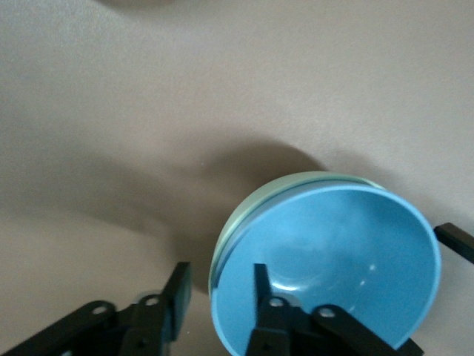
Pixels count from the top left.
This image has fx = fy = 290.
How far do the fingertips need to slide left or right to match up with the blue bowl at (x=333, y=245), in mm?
right by 81 millimetres
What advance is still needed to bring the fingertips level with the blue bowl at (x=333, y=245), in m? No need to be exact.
around 0.05 metres
